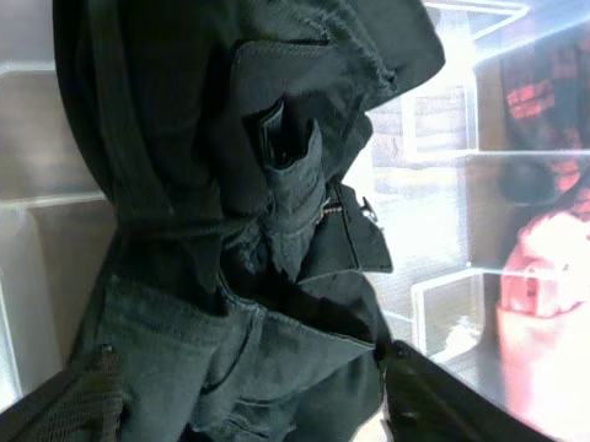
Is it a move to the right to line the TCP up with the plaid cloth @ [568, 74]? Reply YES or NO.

YES

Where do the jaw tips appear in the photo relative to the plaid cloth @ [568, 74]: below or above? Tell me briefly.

The jaw tips appear below the plaid cloth @ [568, 74] in the photo.

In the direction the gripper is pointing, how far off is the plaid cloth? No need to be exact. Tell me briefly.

Around 30 centimeters to go.

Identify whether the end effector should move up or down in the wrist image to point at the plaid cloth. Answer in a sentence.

I'd say up.

